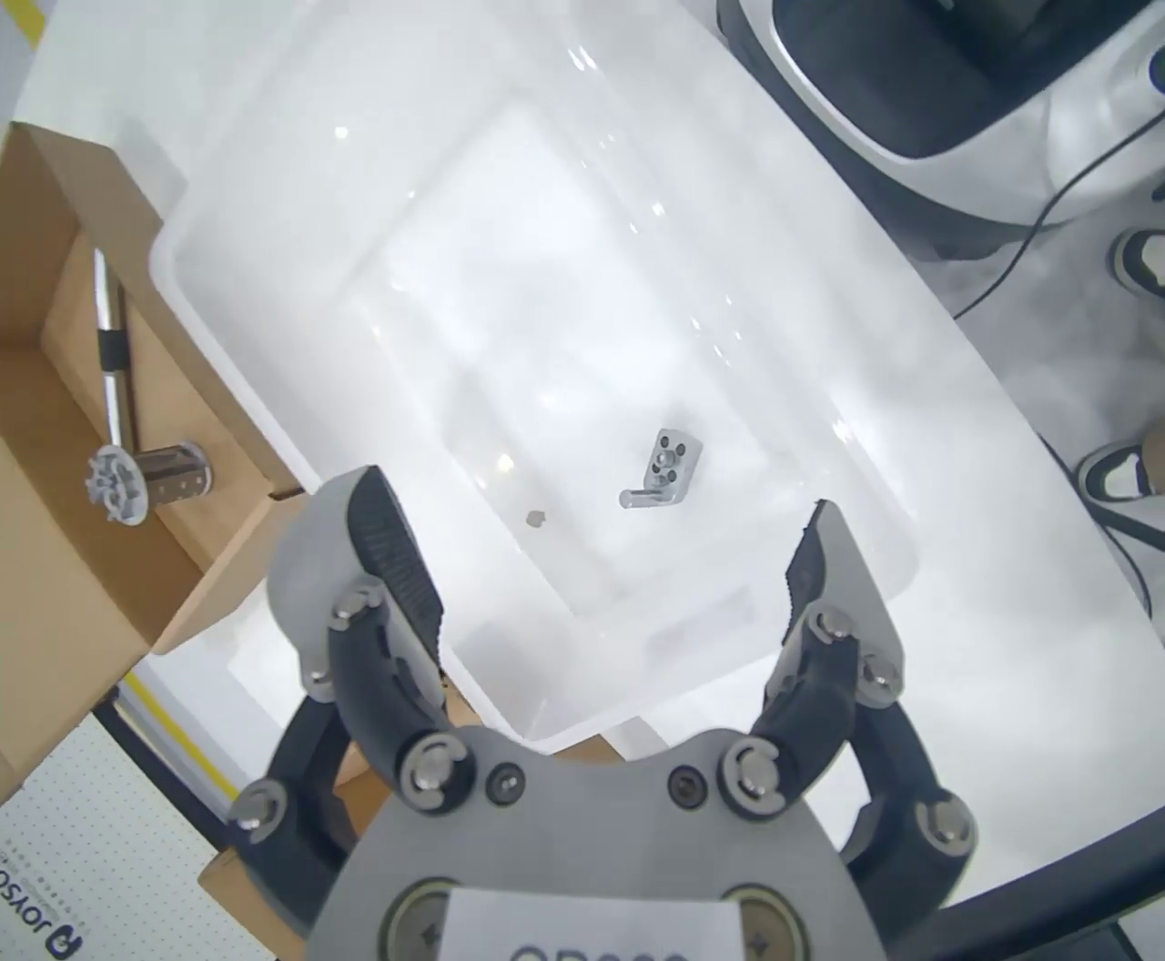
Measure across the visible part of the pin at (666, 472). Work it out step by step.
Physical size: about 4.6 cm
Endpoints: (644, 508), (690, 435)
Size in pixels = sqrt((690 - 644)^2 + (508 - 435)^2) = 86 px
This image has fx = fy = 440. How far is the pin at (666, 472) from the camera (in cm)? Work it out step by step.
Depth = focal length * physical size / size in pixels = 440 * 4.6 / 86 = 23.5 cm
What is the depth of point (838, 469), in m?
0.226
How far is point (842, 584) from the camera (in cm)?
9.2
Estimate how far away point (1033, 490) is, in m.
0.207
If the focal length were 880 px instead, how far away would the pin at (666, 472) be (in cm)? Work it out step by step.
Depth = focal length * physical size / size in pixels = 880 * 4.6 / 86 = 47.1 cm
